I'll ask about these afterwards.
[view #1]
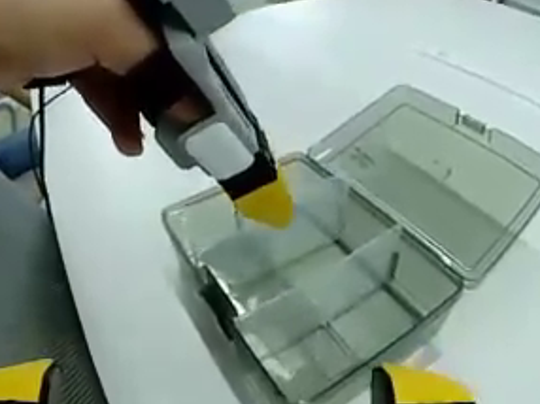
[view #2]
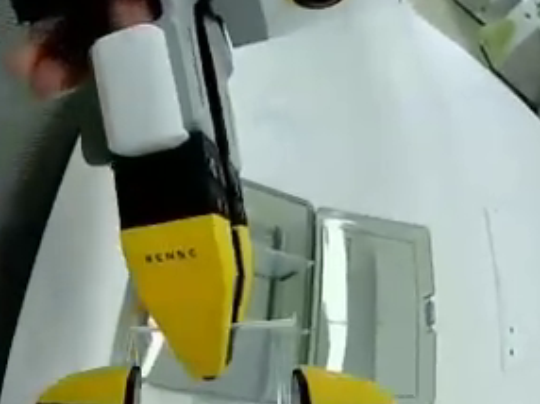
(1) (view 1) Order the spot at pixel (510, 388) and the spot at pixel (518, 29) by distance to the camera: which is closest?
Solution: spot at pixel (510, 388)
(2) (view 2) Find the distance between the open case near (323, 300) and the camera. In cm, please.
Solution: 30.9
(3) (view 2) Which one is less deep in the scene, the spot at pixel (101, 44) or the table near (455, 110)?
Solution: spot at pixel (101, 44)
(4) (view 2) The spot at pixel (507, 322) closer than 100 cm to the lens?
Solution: yes
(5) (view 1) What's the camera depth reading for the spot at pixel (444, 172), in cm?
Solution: 27.1
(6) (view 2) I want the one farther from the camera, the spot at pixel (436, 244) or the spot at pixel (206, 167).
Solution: spot at pixel (436, 244)
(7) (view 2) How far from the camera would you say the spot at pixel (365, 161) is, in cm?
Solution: 46.9
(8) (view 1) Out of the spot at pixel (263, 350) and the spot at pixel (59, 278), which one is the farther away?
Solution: spot at pixel (59, 278)
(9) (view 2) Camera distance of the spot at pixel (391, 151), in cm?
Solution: 50.7
